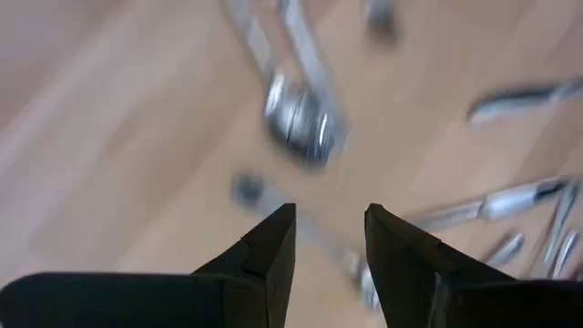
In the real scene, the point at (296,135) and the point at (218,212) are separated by eight centimetres, point to point.
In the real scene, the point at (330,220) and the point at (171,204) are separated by twelve centimetres, point to point.
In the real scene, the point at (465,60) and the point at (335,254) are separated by twenty centimetres, point to point.
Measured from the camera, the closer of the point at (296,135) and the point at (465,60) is the point at (296,135).
